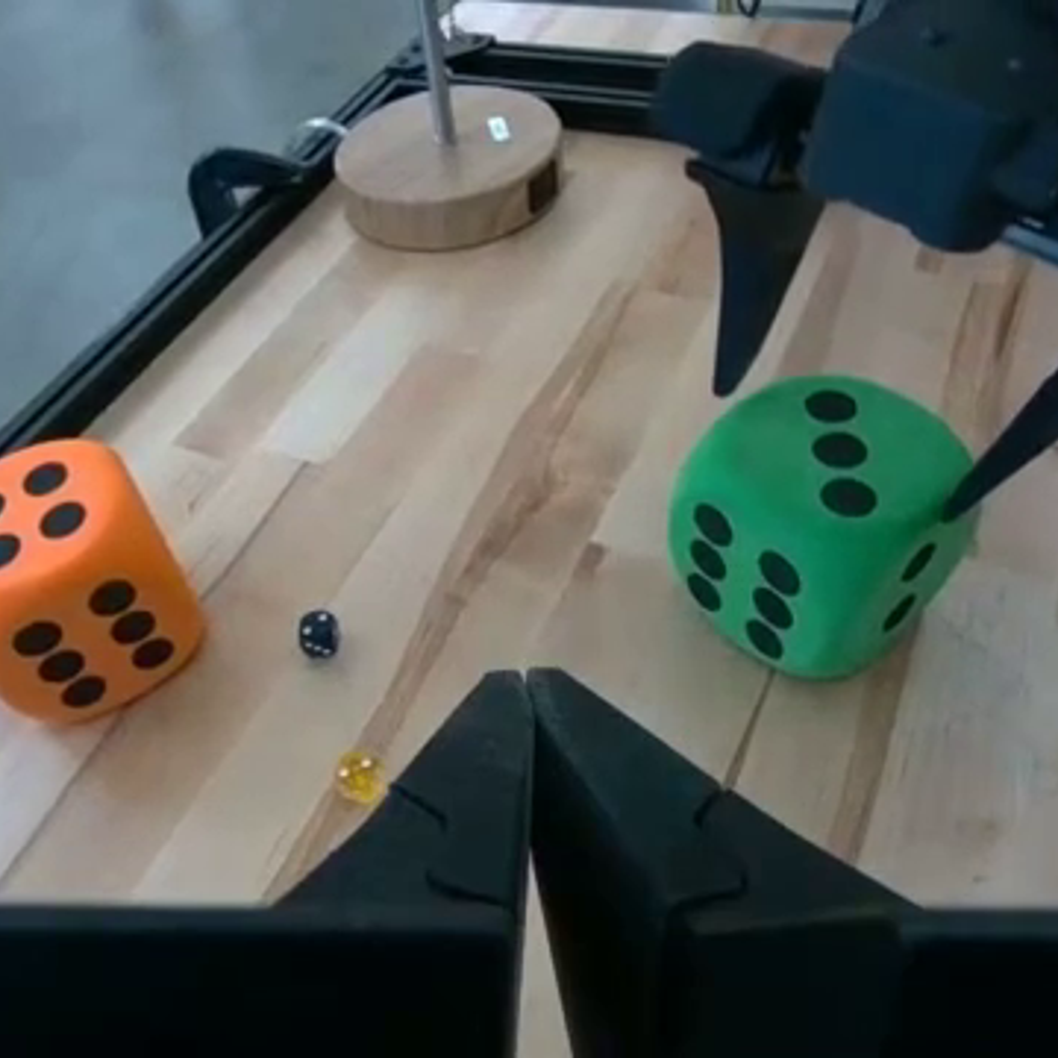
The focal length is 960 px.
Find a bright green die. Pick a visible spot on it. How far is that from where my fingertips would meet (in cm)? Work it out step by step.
Where the fingertips would meet: at (528, 704), depth ≈ 11.0 cm
Bright green die: at (821, 548), depth ≈ 29.8 cm
Ahead = object depth - fingertip depth = 29.8 - 11.0 = 18.8 cm
Right of the fingertips ≈ 10.9 cm
Down from the fingertips ≈ -1.6 cm
Total distance = √(ahead² + right² + down²) = √(18.8² + 10.9² + (-1.6)²) = 21.8 cm
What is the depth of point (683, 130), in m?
0.285
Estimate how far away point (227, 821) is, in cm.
34.6
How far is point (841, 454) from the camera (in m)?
0.314
